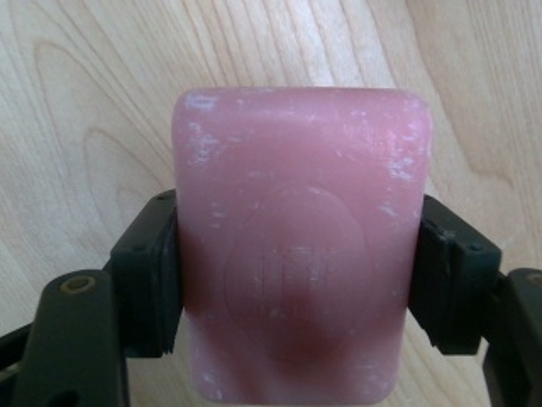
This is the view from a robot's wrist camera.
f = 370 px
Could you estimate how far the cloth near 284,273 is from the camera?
Can't see any cloth
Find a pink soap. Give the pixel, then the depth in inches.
300,246, 2.5 inches
